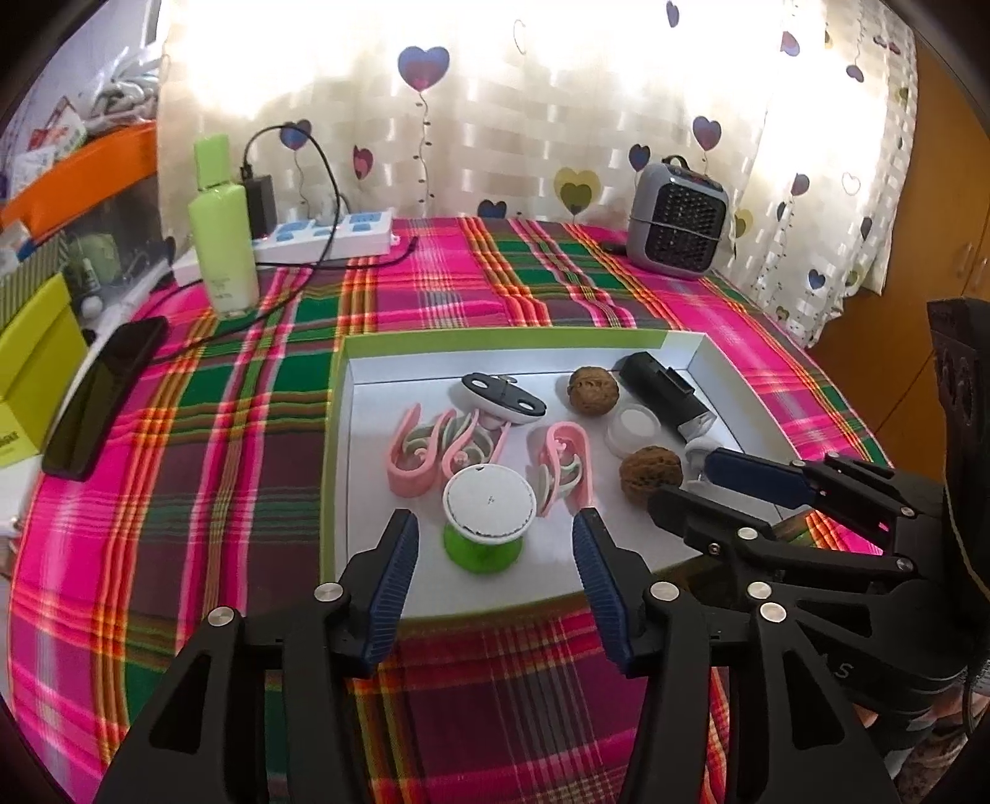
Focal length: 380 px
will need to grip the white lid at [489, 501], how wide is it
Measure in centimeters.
3 cm
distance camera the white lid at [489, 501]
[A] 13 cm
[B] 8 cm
[A]
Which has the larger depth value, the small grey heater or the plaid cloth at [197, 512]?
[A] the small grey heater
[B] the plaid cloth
[A]
